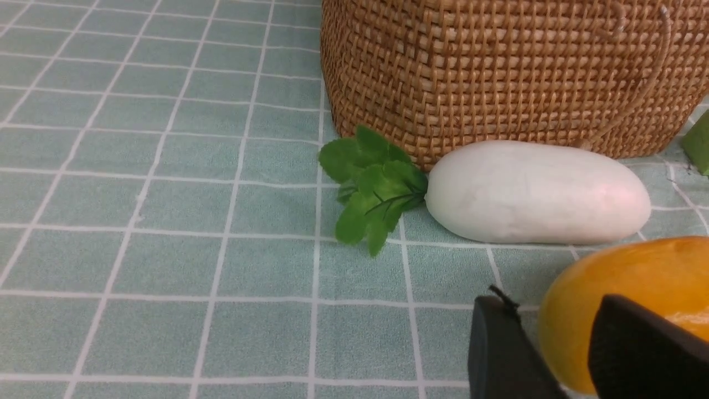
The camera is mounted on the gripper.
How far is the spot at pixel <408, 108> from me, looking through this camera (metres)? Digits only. 0.28
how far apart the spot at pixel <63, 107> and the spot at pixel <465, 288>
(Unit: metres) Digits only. 0.27
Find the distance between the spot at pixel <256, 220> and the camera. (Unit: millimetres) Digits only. 269
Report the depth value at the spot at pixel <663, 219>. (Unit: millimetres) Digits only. 307
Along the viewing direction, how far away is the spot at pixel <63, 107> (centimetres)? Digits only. 32
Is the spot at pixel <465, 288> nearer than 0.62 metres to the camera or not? Yep.
